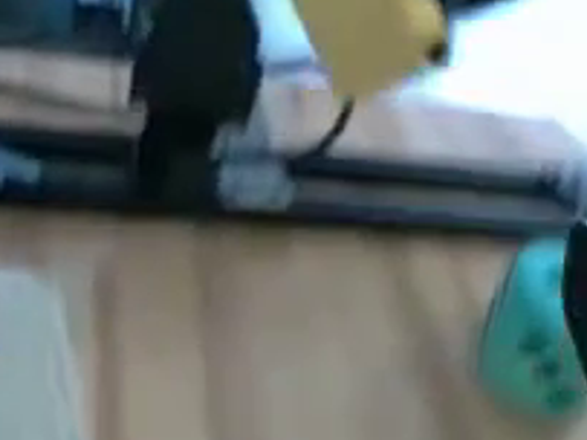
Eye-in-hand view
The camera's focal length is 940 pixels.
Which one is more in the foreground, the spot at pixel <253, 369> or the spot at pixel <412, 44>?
In the depth comparison of the spot at pixel <253, 369> and the spot at pixel <412, 44>, the closer one is the spot at pixel <412, 44>.
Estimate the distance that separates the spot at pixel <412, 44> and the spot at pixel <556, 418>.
As the crow flies, the spot at pixel <412, 44> to the spot at pixel <556, 418> is 51.9cm.
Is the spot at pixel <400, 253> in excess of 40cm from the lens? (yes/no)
yes
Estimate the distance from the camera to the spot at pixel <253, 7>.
The range from the camera to the spot at pixel <253, 7> is 58.7cm.
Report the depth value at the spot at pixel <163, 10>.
The spot at pixel <163, 10> lies at roughly 57.7cm from the camera.
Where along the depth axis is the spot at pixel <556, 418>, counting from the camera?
In this image, the depth of the spot at pixel <556, 418> is roughly 64.6cm.
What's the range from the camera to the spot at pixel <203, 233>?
As far as I can tell, the spot at pixel <203, 233> is 68.4cm from the camera.
